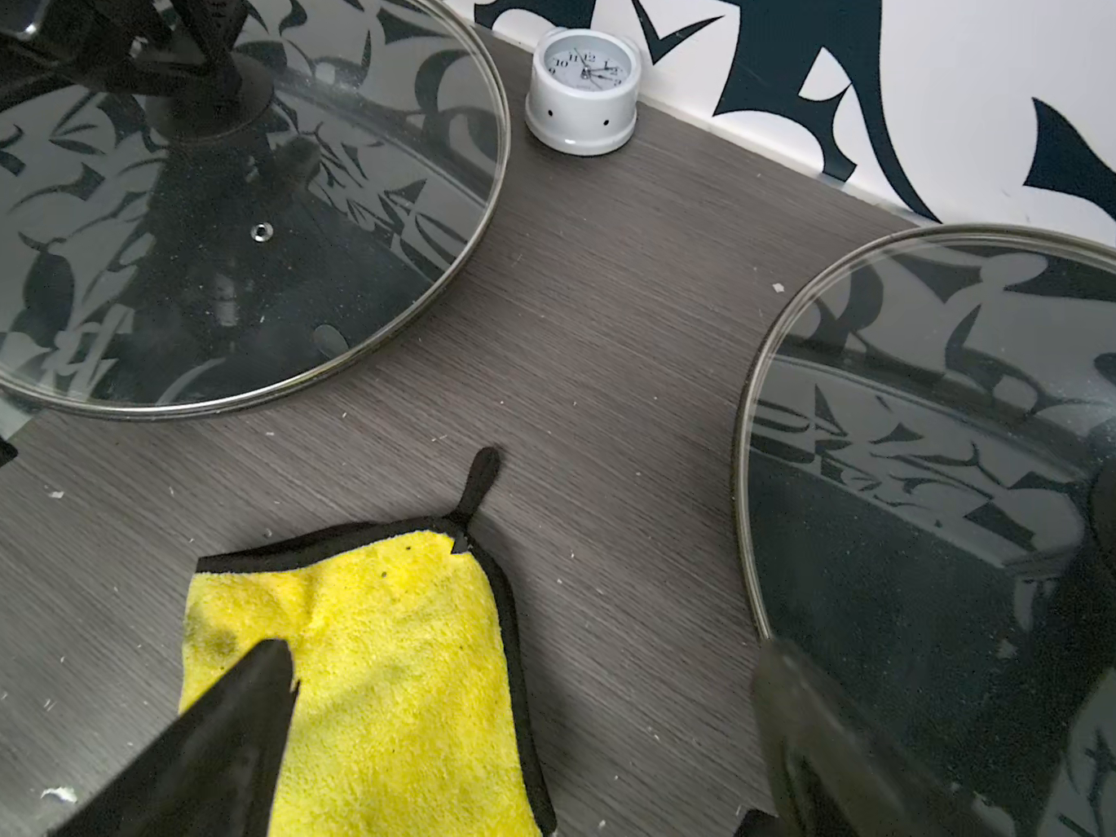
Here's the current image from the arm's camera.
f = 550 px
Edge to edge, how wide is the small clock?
7.6 centimeters
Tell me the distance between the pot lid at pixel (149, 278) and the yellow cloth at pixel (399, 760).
22.9 centimeters
